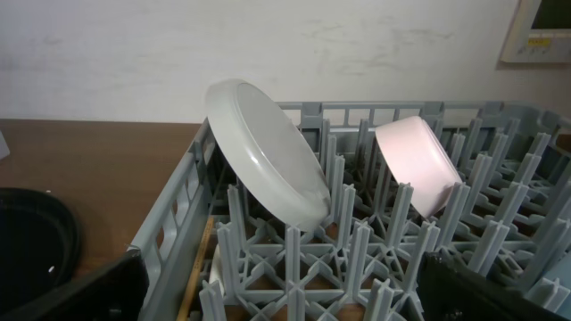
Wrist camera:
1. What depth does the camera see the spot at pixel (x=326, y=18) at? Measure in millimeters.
526 millimeters.
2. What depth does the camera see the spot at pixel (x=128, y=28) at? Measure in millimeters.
560 millimeters.
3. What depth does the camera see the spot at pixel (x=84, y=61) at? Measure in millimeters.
599 millimeters.
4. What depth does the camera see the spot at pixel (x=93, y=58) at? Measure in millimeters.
593 millimeters.
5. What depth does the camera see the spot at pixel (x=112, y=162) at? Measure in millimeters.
499 millimeters.
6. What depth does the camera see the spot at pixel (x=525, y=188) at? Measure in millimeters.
264 millimeters.
